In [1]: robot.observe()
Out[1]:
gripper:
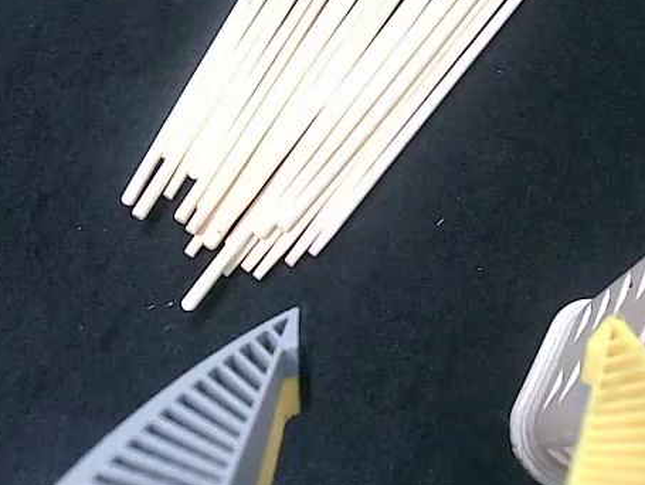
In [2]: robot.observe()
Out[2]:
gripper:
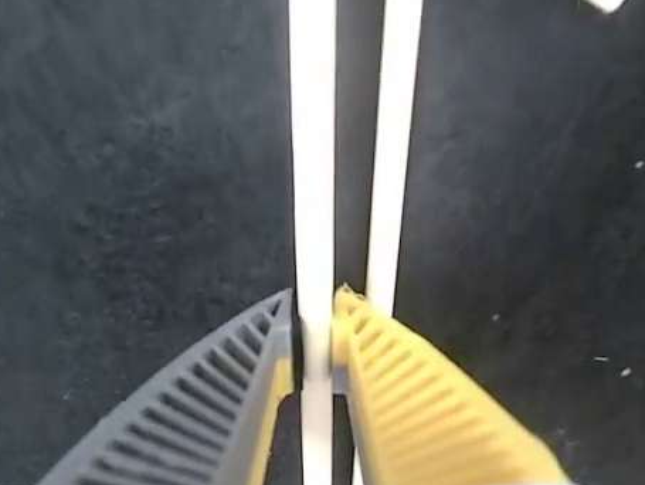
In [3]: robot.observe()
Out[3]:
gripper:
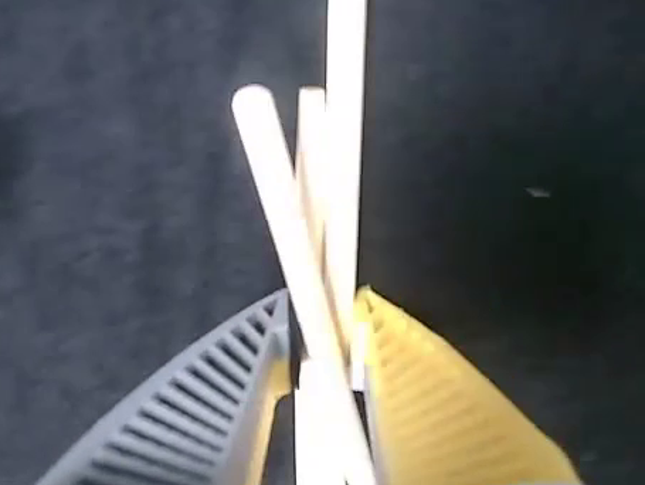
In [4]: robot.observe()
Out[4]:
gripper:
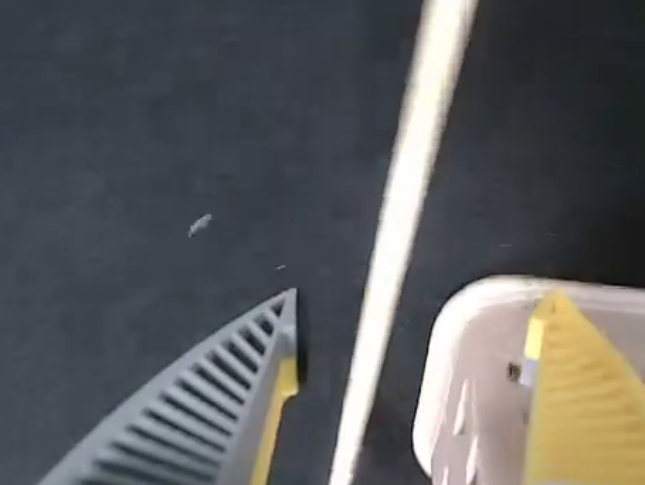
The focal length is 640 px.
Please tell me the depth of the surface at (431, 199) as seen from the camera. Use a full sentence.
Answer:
The camera sees the surface at (431, 199) at a depth of 165 mm.
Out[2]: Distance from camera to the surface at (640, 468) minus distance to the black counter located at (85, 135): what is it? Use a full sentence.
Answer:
Depth-wise, the surface at (640, 468) exceeds the black counter located at (85, 135) by 39 mm.
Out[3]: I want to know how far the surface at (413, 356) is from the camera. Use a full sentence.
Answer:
The estimated depth of the surface at (413, 356) from the camera is 109 mm.
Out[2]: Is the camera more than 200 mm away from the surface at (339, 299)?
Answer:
No
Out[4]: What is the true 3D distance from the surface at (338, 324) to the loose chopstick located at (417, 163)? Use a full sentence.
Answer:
Taking depth into account, the surface at (338, 324) and the loose chopstick located at (417, 163) are 52 mm apart.
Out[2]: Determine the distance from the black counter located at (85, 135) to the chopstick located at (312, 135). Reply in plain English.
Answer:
Straight-line distance, the black counter located at (85, 135) to the chopstick located at (312, 135): 42 mm.
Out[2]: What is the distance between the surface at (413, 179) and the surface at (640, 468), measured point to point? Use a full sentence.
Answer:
The distance of the surface at (413, 179) from the surface at (640, 468) is about 96 mm.
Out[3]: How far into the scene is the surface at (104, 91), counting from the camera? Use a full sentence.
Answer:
The camera sees the surface at (104, 91) at a depth of 102 mm.
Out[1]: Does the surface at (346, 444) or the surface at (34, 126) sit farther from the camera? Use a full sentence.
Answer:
Of the surface at (346, 444) and the surface at (34, 126), the one farther from the camera is the surface at (34, 126).
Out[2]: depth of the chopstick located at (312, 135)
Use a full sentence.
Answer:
Looking through the camera, the chopstick located at (312, 135) is about 106 mm away.
